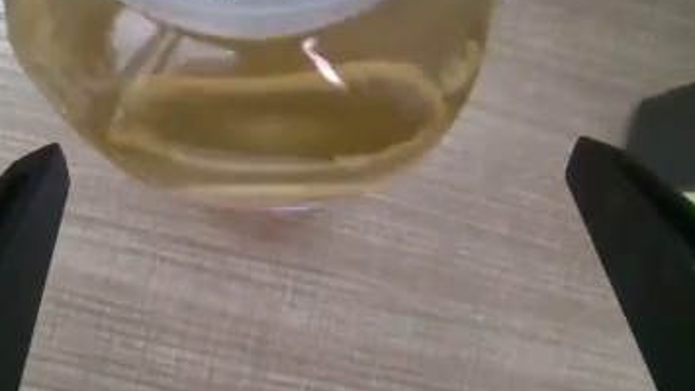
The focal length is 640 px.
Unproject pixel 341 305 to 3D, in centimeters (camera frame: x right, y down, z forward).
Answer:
(-0.2, 3.6, 21.3)

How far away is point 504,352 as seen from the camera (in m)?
0.220

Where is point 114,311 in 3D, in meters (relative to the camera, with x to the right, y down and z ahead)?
(-0.077, 0.038, 0.203)

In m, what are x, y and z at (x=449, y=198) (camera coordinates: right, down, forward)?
(0.033, 0.001, 0.220)

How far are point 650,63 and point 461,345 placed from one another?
11.6 centimetres

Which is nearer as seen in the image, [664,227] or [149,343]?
[664,227]

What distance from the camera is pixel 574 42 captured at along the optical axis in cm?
22.9

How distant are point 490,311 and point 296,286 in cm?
6.5

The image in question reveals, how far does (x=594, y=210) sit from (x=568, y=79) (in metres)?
0.117

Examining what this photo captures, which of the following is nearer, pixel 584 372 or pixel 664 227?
pixel 664 227

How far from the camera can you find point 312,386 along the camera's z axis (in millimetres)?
210

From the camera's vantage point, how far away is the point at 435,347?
0.711 ft

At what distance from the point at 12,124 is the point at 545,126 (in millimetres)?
179

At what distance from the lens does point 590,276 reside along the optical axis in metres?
0.225

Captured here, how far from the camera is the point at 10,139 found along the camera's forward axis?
0.660 feet

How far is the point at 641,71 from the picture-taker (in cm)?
23.1

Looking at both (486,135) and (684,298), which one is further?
(486,135)

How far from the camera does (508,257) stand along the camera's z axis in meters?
0.222

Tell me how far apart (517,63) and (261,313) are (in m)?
0.121

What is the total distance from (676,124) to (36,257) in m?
0.188

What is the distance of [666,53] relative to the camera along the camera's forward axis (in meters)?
0.233
